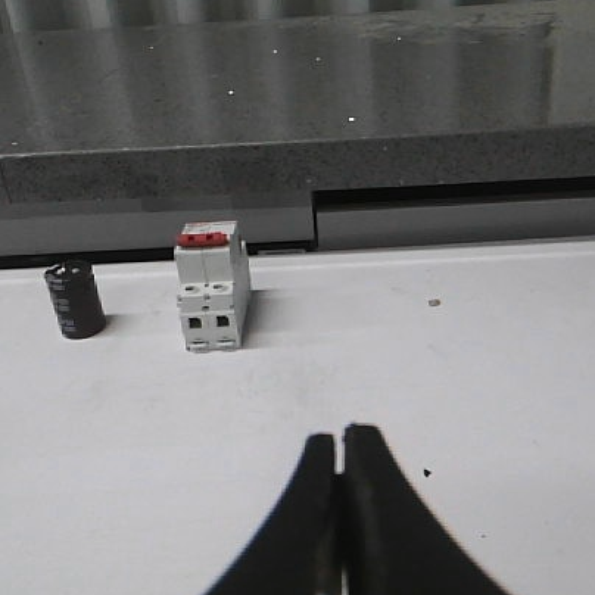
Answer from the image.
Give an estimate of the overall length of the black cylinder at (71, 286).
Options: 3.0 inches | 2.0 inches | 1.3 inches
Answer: 2.0 inches
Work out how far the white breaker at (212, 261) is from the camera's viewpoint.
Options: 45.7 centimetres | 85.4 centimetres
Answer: 45.7 centimetres
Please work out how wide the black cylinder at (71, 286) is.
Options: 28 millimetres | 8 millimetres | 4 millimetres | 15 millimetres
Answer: 28 millimetres
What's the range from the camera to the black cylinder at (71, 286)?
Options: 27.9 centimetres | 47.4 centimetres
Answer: 47.4 centimetres
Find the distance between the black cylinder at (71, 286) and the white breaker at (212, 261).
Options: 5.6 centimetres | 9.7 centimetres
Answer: 9.7 centimetres
